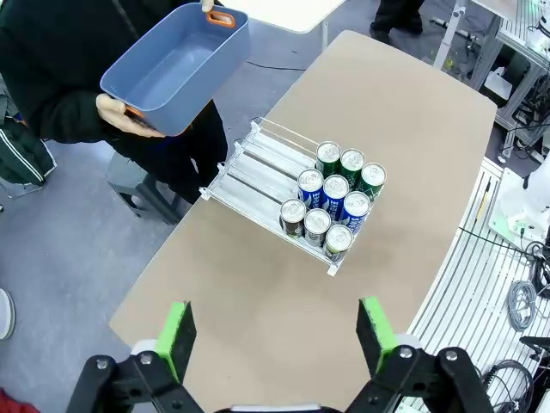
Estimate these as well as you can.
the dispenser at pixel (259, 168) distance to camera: 78.0 cm
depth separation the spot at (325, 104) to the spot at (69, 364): 59.1 cm
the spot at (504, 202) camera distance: 78.8 cm
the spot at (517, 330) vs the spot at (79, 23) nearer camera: the spot at (79, 23)
